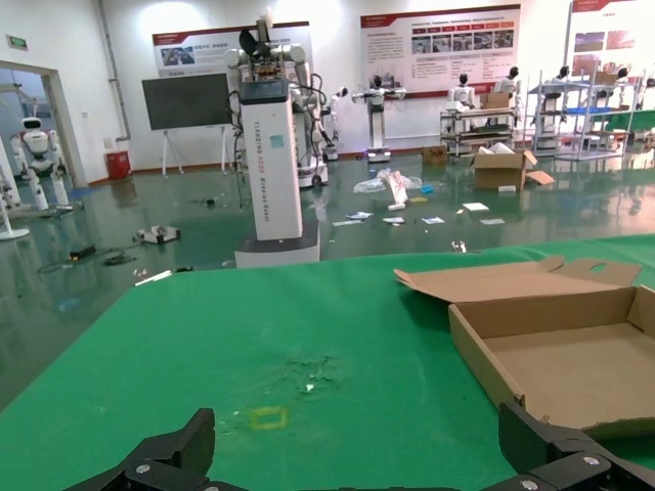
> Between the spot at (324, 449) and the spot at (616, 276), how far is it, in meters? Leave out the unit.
0.47
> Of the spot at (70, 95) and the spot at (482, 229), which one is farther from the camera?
spot at (70, 95)
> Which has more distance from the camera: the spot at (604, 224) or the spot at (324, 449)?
spot at (604, 224)
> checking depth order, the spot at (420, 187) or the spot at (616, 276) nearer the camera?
spot at (616, 276)
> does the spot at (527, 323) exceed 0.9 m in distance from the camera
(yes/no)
No
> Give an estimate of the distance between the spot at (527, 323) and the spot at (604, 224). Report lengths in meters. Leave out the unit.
3.17
